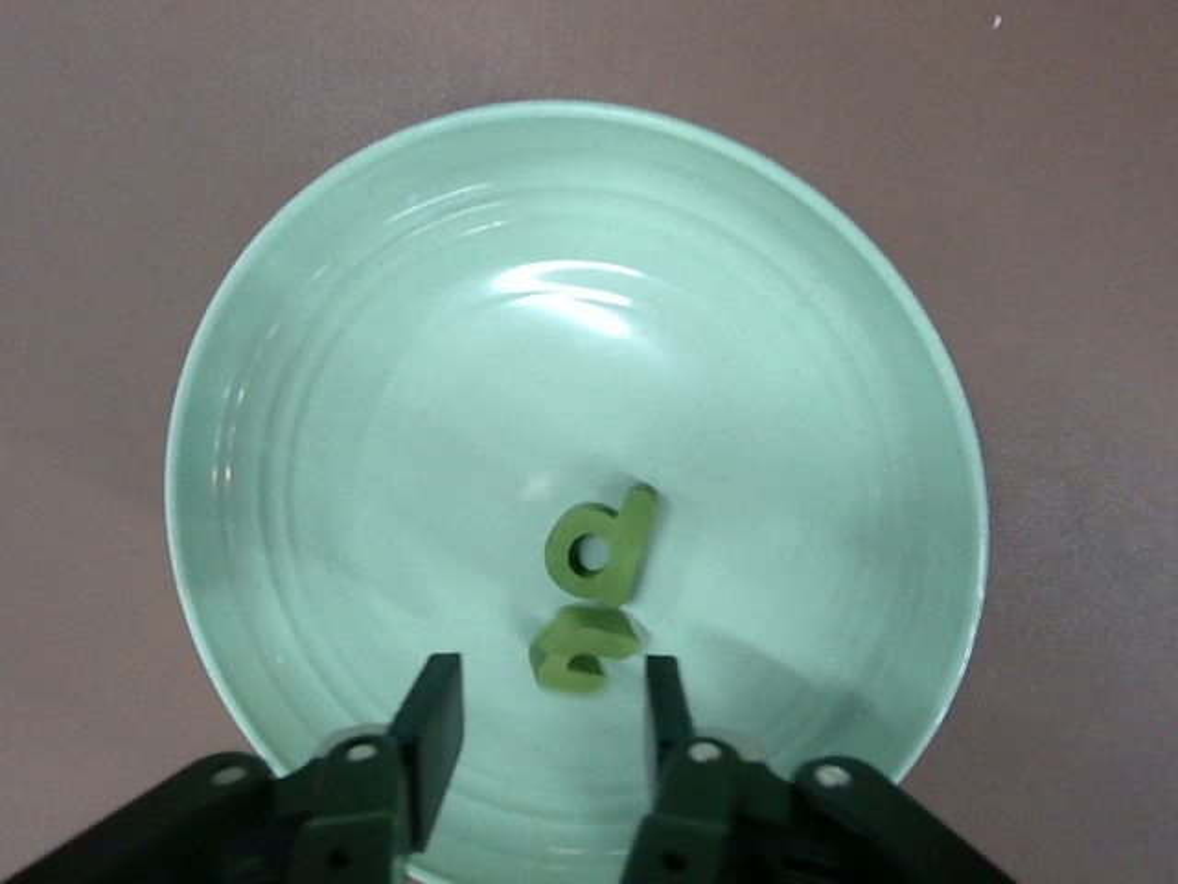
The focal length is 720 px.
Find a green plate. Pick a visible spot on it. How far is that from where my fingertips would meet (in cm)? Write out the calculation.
Where the fingertips would meet: pixel (550, 719), depth ≈ 16.4 cm
Green plate: pixel (370, 369), depth ≈ 19.2 cm
Ahead = object depth - fingertip depth = 19.2 - 16.4 = 2.8 cm
Right of the fingertips ≈ -5.0 cm
Down from the fingertips ≈ -8.4 cm
Straight-line distance = sqrt(ahead^2 + right^2 + down^2) = sqrt(2.8^2 + (-5.0)^2 + (-8.4)^2) = 10.2 cm
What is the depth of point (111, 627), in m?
0.227
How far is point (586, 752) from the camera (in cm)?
20.0
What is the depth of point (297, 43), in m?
0.188
